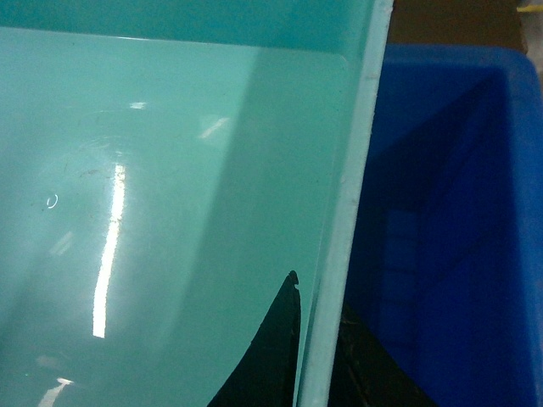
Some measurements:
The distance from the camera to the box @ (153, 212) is 16.6cm.
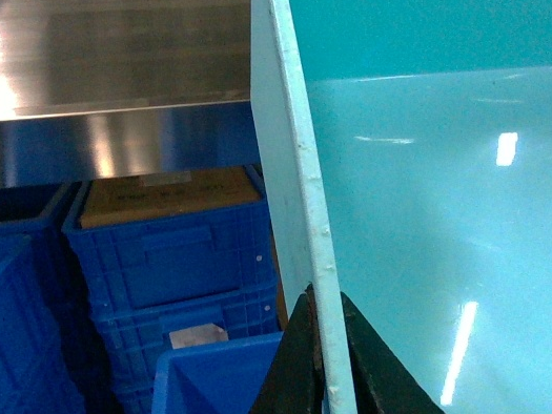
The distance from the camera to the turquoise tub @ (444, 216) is 18.0cm.
